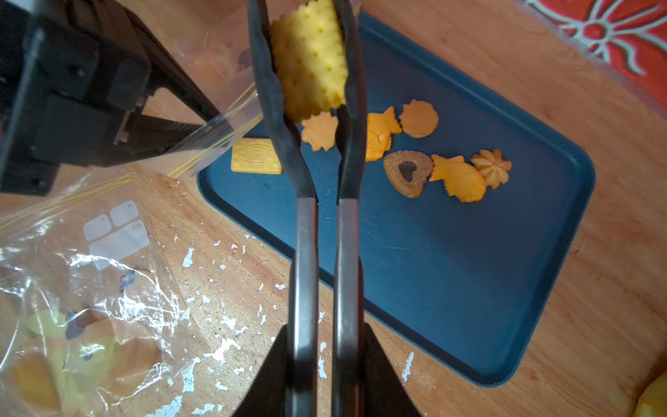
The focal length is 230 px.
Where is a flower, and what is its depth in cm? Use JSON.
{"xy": [492, 167], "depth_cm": 25.5}
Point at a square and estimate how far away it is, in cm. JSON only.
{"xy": [256, 160], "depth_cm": 25.1}
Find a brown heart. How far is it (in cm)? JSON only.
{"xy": [407, 172], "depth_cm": 25.3}
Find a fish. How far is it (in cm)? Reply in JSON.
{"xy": [459, 176], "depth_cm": 24.9}
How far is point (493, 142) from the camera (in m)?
0.271
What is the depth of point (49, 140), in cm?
9.9
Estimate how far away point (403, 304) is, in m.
0.249
